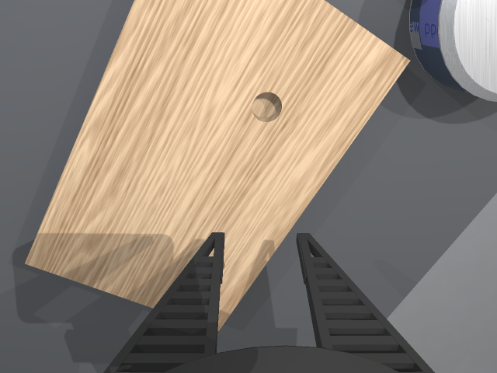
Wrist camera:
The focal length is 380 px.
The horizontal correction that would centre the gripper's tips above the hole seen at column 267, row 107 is 1.9 in.
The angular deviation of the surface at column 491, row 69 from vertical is 90 degrees.
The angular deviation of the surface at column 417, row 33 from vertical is 0 degrees.
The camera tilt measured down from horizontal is 64 degrees.
